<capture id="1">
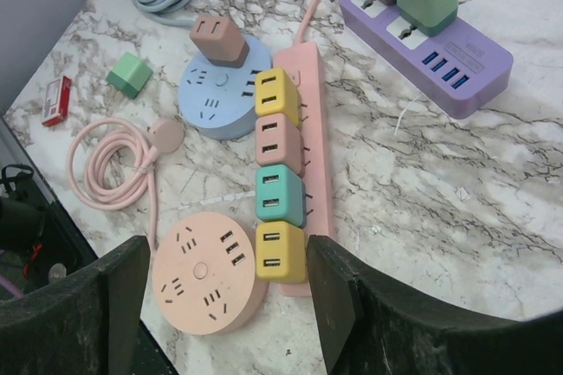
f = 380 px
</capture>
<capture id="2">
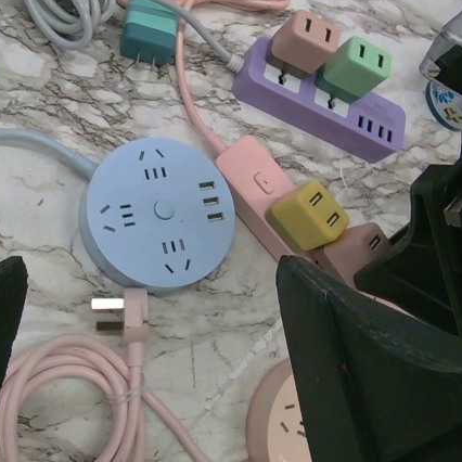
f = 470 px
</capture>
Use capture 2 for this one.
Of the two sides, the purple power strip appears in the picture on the right.
